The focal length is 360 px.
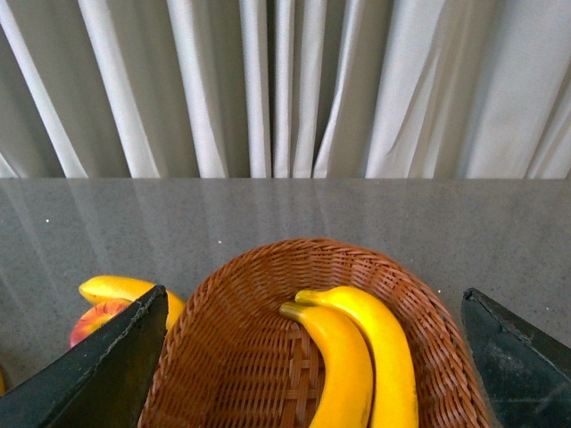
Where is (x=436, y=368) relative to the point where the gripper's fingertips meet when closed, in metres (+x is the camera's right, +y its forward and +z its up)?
(0.116, 0.189, -0.101)

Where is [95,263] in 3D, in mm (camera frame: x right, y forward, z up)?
(-259, 480, -62)

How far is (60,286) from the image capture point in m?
0.442

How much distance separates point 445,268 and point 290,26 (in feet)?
1.335

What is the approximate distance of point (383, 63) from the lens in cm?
57.1

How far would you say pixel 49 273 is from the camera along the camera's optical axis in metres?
0.463

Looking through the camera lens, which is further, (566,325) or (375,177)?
(375,177)

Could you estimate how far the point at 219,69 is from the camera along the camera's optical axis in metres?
0.593

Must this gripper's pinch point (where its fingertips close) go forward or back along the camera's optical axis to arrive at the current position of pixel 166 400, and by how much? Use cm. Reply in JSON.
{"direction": "forward", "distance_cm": 16.9}

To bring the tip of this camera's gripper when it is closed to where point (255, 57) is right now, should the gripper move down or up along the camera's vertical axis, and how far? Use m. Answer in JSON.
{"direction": "up", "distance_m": 0.276}

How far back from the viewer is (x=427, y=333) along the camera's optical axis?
0.313m

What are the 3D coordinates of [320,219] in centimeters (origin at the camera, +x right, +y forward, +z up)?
(5.6, 56.1, -0.3)

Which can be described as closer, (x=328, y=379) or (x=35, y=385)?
(x=35, y=385)

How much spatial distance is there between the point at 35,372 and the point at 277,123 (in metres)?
0.477

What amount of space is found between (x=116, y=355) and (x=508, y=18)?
0.649 meters

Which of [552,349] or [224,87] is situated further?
[224,87]

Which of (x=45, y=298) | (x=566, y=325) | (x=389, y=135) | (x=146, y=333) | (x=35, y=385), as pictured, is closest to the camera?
(x=35, y=385)

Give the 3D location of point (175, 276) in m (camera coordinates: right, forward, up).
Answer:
(-0.141, 0.455, -0.075)

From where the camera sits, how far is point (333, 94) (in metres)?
0.595

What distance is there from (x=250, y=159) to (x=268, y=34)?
221 mm

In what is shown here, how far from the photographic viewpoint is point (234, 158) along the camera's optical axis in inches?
27.18

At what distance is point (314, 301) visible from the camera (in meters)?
0.363

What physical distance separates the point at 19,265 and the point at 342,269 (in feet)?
1.421

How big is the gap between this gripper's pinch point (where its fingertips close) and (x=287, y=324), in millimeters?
281

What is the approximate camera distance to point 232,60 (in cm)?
58.9

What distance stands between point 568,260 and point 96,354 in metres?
0.576

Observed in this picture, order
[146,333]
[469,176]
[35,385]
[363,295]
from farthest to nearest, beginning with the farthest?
[469,176] > [363,295] > [146,333] > [35,385]
